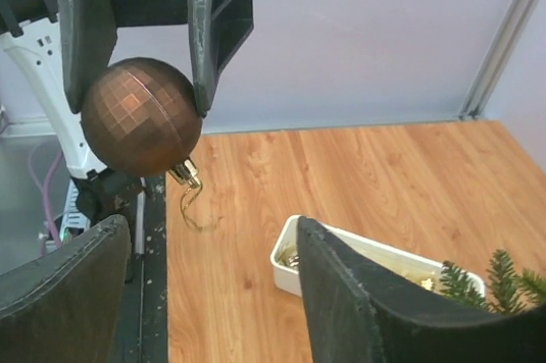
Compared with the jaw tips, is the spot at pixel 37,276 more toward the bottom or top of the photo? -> Bottom
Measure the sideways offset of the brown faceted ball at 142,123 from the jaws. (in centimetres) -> 2.5 centimetres to the left
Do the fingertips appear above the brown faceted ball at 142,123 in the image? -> No
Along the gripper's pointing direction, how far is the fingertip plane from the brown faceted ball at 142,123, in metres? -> Approx. 0.031 metres
